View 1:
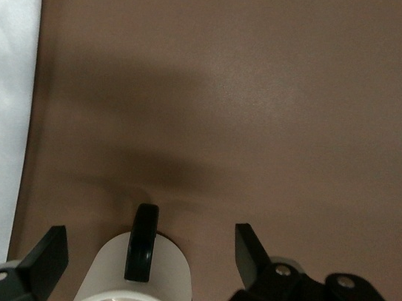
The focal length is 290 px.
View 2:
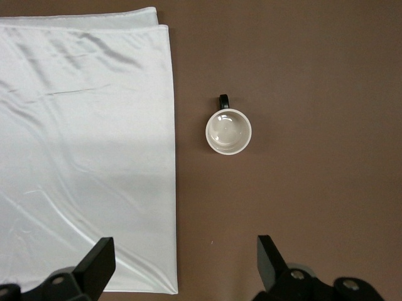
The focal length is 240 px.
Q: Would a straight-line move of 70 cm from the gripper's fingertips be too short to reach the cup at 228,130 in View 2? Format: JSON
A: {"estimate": false}
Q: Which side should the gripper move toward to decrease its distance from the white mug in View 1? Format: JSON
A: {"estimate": "left"}
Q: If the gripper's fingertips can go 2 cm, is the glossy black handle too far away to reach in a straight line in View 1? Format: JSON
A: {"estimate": true}
